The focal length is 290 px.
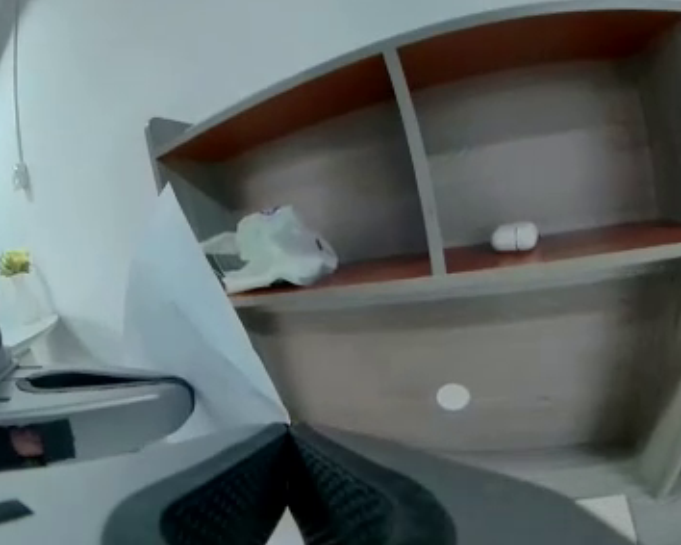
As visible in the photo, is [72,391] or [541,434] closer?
[72,391]

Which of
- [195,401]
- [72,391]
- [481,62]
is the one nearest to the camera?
[72,391]

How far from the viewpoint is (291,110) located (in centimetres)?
31.3

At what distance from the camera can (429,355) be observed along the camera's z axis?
41.6 centimetres

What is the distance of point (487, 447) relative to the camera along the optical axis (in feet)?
1.379

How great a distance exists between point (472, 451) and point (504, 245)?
1.186 feet

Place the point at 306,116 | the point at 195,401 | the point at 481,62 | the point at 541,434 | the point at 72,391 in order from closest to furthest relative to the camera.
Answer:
the point at 72,391
the point at 195,401
the point at 481,62
the point at 306,116
the point at 541,434

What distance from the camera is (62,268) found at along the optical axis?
2.397ft

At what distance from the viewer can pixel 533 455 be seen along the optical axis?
38.5 cm

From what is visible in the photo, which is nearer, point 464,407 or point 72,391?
point 72,391

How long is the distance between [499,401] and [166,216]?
48.0 centimetres

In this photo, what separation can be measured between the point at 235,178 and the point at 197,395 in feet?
1.272

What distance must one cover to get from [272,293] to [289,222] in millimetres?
83

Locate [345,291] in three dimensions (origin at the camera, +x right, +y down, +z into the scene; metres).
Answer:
(0.005, 0.019, 0.288)

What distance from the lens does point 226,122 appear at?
11.39 inches

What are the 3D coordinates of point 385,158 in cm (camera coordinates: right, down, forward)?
(6.1, -14.8, 37.1)

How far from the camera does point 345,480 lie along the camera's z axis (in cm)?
7.3

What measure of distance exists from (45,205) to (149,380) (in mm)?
1118

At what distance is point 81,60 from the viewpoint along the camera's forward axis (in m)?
0.499

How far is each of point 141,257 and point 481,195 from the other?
36.2 centimetres

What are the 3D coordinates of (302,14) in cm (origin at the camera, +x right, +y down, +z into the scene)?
(-4.2, -37.9, 34.6)

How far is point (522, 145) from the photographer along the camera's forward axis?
1.033 feet

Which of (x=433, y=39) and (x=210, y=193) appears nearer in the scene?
(x=433, y=39)
